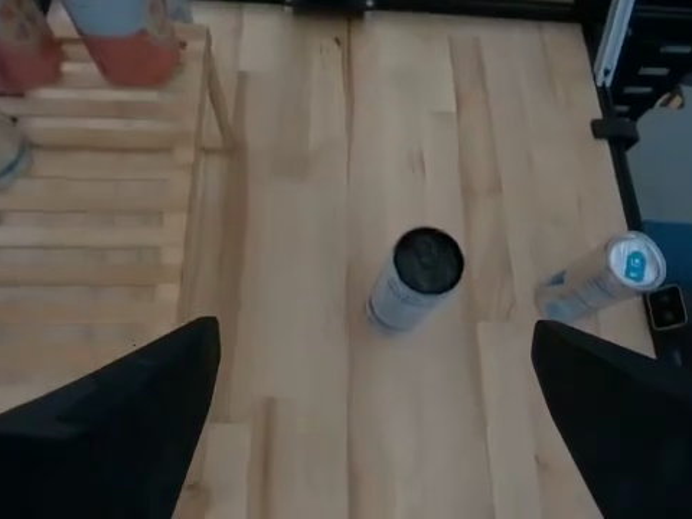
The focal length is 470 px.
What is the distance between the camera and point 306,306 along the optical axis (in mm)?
490

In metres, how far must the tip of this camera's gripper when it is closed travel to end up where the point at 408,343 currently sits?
0.39

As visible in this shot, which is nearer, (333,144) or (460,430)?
(460,430)

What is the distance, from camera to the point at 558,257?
21.03 inches

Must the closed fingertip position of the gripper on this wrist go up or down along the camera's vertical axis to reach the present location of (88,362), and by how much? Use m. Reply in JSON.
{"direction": "down", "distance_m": 0.045}

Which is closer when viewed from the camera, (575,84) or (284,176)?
(284,176)

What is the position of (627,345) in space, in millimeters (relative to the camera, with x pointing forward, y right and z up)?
(504, 307, -93)

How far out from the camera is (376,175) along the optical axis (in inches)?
21.74

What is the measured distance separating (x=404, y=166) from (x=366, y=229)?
0.10 m

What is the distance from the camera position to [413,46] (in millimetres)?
628

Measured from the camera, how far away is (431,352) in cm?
48.4

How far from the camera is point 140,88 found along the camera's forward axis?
14.24 inches

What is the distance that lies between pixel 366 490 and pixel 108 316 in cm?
28.1

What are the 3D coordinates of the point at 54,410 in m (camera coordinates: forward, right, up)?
(0.062, -0.039, -0.020)

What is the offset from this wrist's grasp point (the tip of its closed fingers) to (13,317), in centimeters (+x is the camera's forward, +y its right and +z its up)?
(18.7, -22.3, -1.7)

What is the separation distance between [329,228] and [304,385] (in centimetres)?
17.3

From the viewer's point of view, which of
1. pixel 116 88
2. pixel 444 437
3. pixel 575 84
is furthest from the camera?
pixel 575 84

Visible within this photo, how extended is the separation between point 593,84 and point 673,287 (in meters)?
0.31

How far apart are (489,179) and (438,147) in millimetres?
72

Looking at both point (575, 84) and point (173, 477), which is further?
point (575, 84)

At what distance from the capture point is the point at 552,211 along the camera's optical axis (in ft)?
1.82

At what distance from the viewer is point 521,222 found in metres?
0.55

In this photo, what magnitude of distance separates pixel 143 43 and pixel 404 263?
242 millimetres

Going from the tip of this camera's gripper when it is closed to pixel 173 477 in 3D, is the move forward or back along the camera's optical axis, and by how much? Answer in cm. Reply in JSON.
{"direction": "back", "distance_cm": 2.6}

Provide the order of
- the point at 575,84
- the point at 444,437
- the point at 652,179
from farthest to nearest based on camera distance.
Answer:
the point at 652,179 → the point at 575,84 → the point at 444,437

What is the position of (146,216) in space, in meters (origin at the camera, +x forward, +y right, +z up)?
(0.332, -0.142, 0.030)

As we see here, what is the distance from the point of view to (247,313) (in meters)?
0.48
